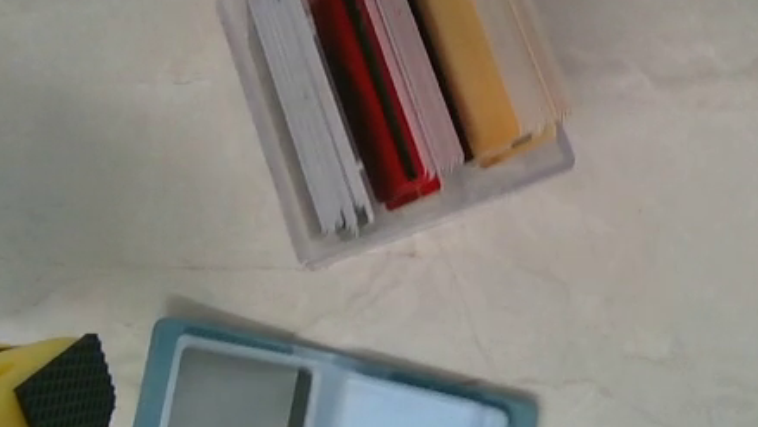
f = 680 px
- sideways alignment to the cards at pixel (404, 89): 0.010 metres left
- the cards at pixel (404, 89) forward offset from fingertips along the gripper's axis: 0.127 metres
